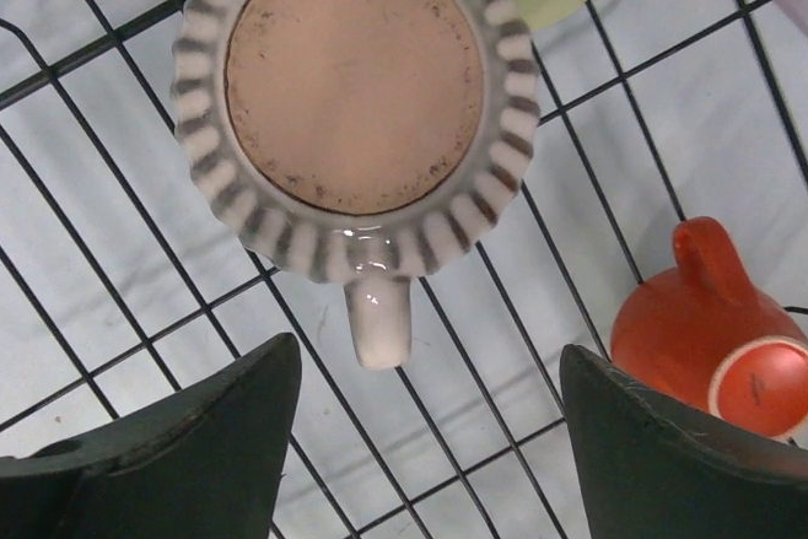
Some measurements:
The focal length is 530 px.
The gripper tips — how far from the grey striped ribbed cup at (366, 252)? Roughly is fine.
4 cm
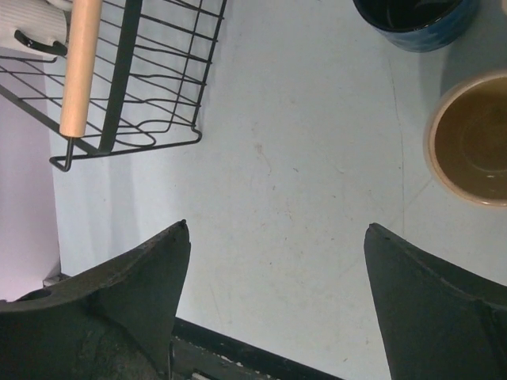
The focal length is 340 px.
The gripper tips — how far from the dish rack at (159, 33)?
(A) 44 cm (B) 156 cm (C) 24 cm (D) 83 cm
A
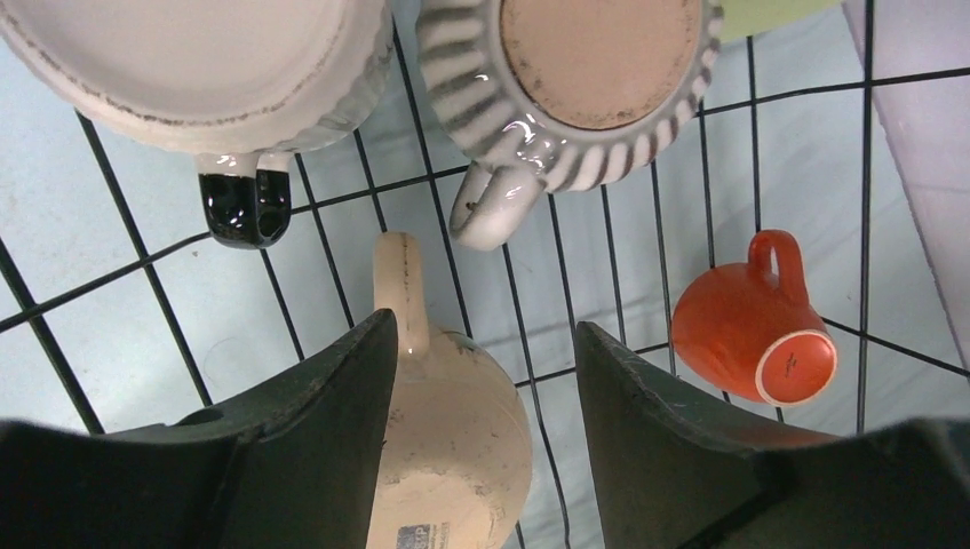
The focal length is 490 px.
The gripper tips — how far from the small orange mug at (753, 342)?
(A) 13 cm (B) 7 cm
A
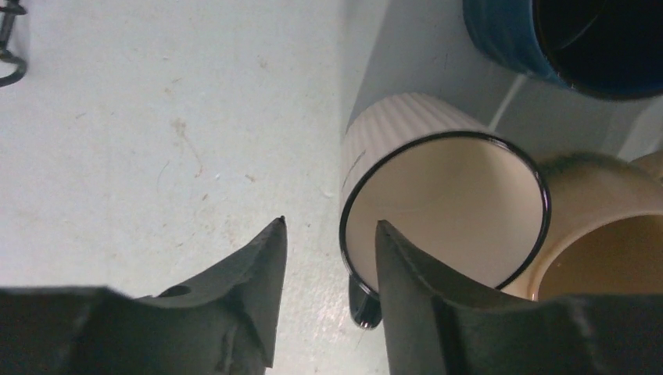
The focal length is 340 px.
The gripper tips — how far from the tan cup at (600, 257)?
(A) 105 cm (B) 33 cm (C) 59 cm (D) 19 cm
D
